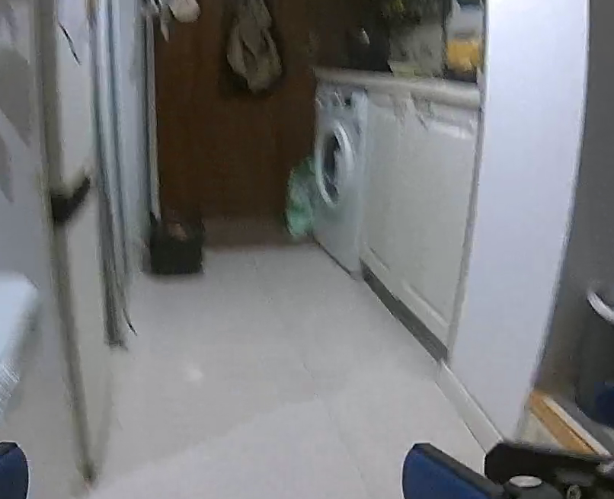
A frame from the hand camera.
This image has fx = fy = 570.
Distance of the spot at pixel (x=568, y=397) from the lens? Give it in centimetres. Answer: 124.0 centimetres
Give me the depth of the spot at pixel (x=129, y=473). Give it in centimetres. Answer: 126.5 centimetres
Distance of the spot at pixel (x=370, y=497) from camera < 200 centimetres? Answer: Yes
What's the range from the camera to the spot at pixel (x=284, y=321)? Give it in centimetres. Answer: 216.1 centimetres
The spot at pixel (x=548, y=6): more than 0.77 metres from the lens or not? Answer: Yes
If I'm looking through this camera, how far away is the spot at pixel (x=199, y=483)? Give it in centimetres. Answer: 126.0 centimetres
